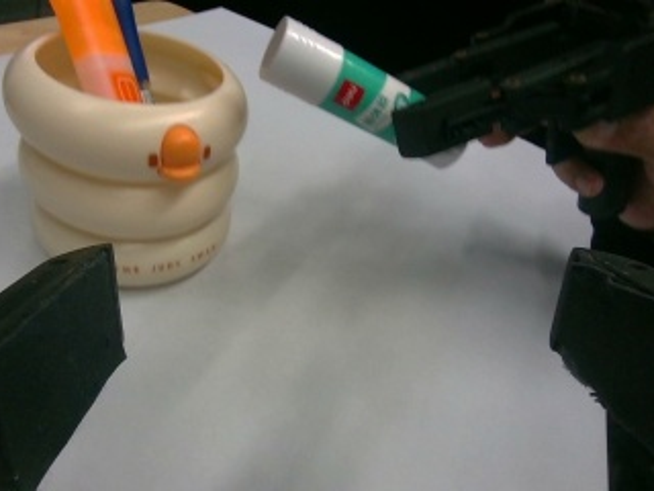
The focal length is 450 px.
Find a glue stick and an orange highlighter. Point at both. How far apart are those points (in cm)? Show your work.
Glue stick: at (319, 72), depth ≈ 17.4 cm
Orange highlighter: at (88, 21), depth ≈ 18.8 cm
Gap across the image ≈ 10.1 cm
Depth gap = 18.8 - 17.4 = 1.4 cm
Distance = √(gap across the image² + depth gap²) = √(10.1² + 1.4²) = 10.2 cm
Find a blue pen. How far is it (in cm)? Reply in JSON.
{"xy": [129, 27], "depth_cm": 20.8}
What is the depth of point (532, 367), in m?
0.253
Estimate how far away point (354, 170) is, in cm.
36.5
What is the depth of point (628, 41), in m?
0.162
